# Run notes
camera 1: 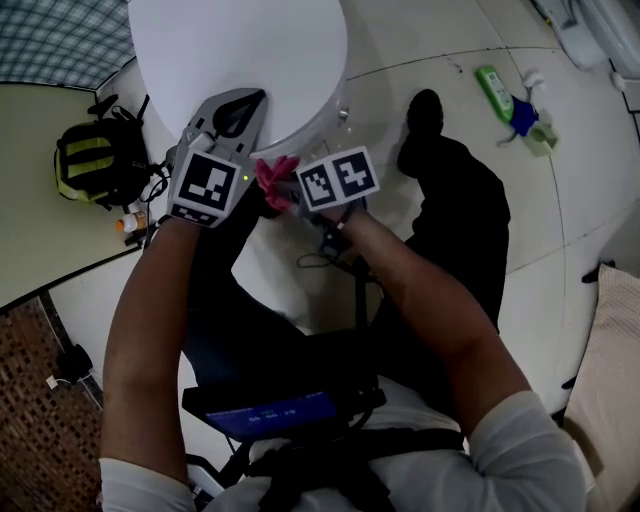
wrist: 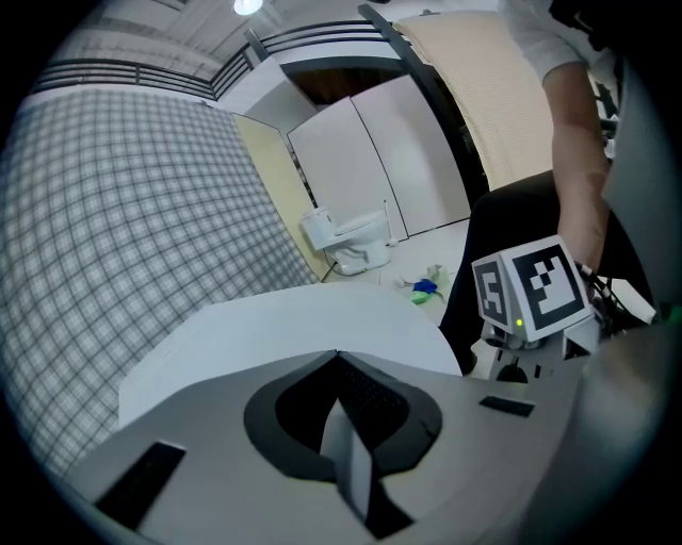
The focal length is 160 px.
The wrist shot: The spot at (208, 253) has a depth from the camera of 61 cm.
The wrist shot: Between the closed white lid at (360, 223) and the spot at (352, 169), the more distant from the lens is the spot at (352, 169).
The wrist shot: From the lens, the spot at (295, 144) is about 164 cm away.
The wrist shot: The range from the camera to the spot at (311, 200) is 177 cm.
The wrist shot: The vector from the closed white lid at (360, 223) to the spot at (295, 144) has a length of 146 cm.
